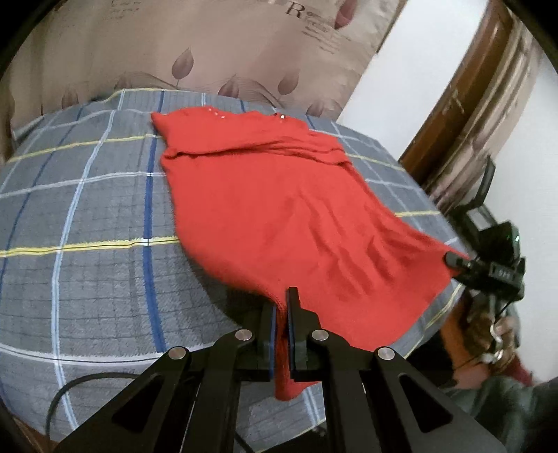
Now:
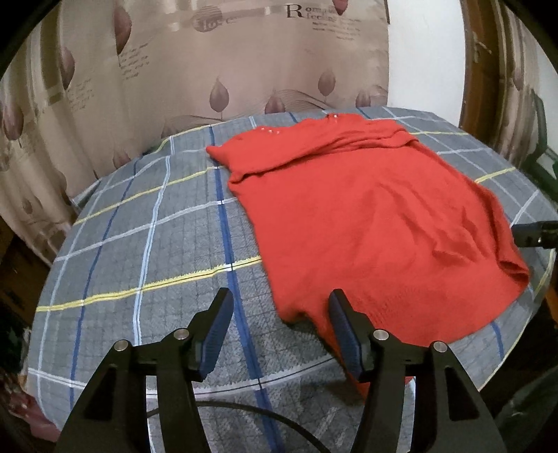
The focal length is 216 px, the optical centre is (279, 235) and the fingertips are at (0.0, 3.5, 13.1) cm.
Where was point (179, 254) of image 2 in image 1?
[101, 219]
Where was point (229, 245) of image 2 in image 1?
[149, 220]
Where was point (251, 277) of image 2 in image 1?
[165, 256]
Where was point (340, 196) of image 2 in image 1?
[263, 196]
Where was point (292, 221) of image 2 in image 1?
[212, 210]
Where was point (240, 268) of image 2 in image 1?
[155, 245]
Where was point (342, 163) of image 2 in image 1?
[273, 166]
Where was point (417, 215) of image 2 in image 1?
[326, 233]
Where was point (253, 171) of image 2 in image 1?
[188, 151]
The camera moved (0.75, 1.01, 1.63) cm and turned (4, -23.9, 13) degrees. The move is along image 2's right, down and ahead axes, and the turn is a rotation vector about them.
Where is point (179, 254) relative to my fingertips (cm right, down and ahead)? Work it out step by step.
Match in image 1: (101, 219)
Lens distortion: too large to triangulate
Estimated depth ≈ 22.0 cm
Right of the camera ≈ -11.1 cm
Down from the camera ≈ 2.1 cm
From the fingertips = (right, down, depth) - fingertips = (-11.1, 2.1, 22.0) - (0.0, 3.5, 13.1) = (-11.1, -1.4, 8.9) cm
Between the fingers? no
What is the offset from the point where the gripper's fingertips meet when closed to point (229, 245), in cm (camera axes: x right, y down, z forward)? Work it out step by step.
Match in image 1: (149, 220)
Lens distortion: too large to triangulate
Estimated depth ≈ 22.1 cm
Right of the camera = (x - centre x) * depth / focal length = (229 - 279) * 22.1 / 216 = -5.1 cm
Down from the camera = (y - centre y) * depth / focal length = (245 - 235) * 22.1 / 216 = 1.0 cm
From the fingertips = (right, down, depth) - fingertips = (-5.1, 1.0, 22.1) - (0.0, 3.5, 13.1) = (-5.1, -2.5, 9.0) cm
Between the fingers? no
